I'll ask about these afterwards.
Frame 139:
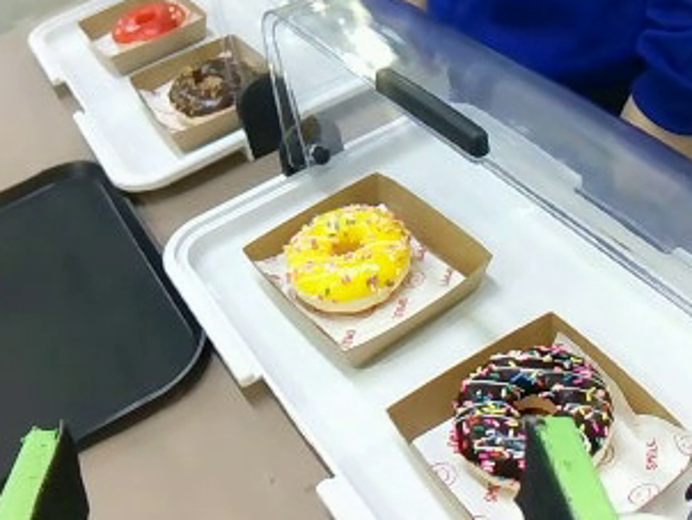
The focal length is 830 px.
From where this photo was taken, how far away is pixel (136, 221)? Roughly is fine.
Roughly 71cm.
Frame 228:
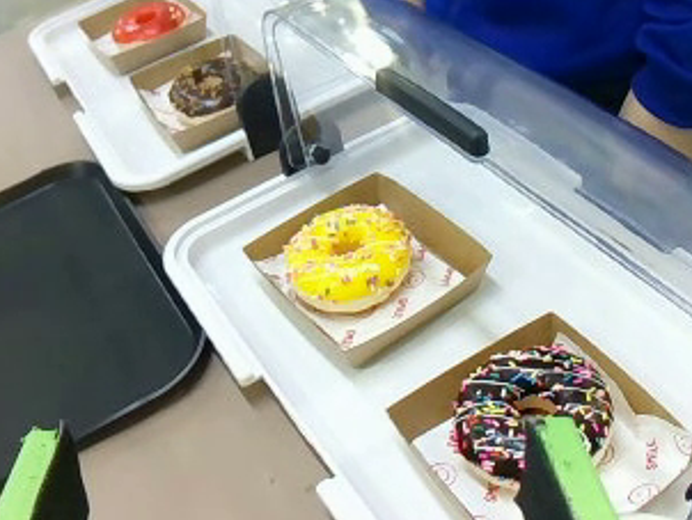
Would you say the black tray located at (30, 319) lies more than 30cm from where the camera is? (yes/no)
yes
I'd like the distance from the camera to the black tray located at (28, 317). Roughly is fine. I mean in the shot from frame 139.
66cm from the camera.
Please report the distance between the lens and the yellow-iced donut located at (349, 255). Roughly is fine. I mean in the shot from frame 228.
Looks like 59cm.
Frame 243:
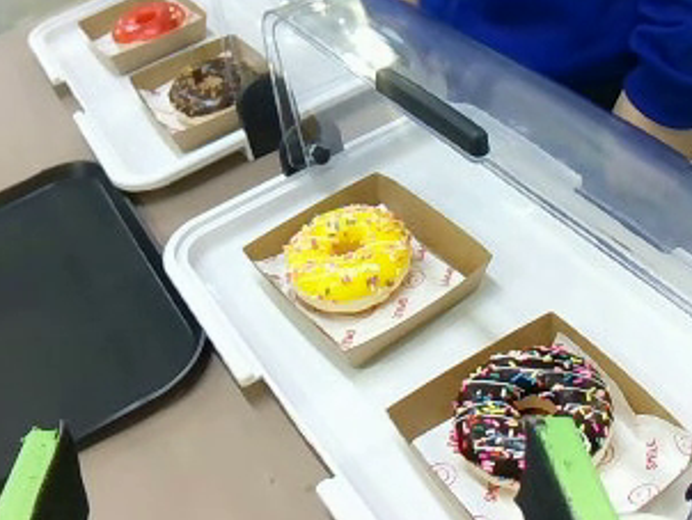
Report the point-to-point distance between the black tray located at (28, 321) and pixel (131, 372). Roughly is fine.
roughly 12cm
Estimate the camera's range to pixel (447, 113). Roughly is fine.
Depth: 44cm.
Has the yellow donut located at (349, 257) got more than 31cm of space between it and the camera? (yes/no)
yes
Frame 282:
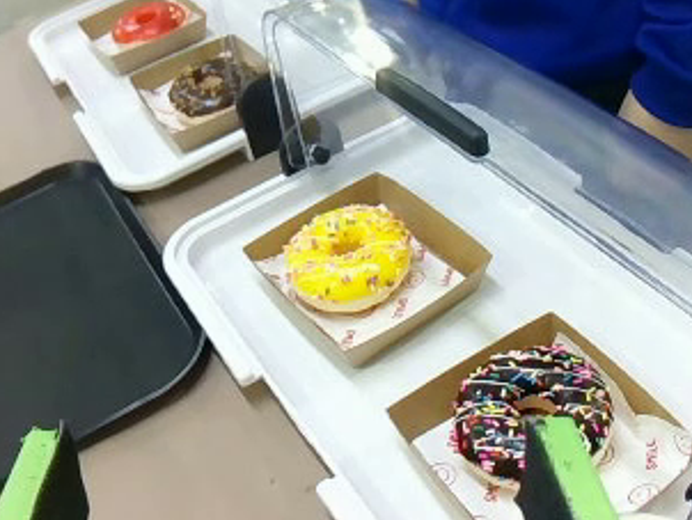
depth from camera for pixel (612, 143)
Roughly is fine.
44cm or so.
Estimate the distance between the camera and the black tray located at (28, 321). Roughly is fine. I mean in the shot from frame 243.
Its depth is about 65cm.
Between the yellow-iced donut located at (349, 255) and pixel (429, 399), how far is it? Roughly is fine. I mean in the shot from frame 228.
Close to 14cm.
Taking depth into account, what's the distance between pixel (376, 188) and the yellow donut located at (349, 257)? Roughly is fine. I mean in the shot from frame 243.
Somewhere around 9cm.
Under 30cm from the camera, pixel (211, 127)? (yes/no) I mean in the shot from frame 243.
no
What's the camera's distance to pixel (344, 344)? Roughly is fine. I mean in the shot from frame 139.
About 55cm from the camera.
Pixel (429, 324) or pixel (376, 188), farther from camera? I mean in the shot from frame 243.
It's pixel (376, 188).
